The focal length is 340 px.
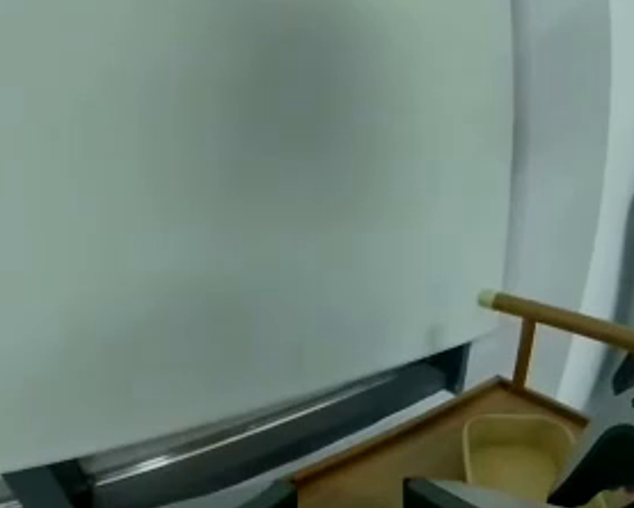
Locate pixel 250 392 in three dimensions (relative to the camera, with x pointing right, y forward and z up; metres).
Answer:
(-0.097, 0.462, -0.194)

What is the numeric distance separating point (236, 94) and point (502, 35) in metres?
0.519

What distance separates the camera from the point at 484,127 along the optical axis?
1.887 feet

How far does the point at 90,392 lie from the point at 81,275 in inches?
5.70

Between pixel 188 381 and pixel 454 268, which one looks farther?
pixel 454 268

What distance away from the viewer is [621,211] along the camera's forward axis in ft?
2.052

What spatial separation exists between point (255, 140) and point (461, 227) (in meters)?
0.382

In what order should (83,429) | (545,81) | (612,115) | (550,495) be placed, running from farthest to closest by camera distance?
(545,81) → (612,115) → (83,429) → (550,495)

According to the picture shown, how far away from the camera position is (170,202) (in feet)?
1.262

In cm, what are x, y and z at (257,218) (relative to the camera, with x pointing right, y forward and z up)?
(-7.4, 43.2, 4.5)

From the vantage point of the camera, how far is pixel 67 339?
351 mm

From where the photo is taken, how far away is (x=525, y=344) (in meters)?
0.428

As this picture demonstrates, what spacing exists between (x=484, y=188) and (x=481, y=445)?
1.489ft

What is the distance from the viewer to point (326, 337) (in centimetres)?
50.2

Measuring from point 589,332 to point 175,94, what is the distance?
1.819ft

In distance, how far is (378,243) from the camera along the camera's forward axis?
0.516 m

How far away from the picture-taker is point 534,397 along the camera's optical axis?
40.2 cm

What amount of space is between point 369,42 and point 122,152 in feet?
1.144

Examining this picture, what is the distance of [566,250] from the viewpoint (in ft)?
1.883

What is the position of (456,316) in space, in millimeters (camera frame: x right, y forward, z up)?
(269, 623, -117)

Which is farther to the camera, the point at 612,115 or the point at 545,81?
the point at 545,81

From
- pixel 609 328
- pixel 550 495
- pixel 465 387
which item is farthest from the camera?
pixel 465 387

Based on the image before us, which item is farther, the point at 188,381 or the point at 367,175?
the point at 367,175
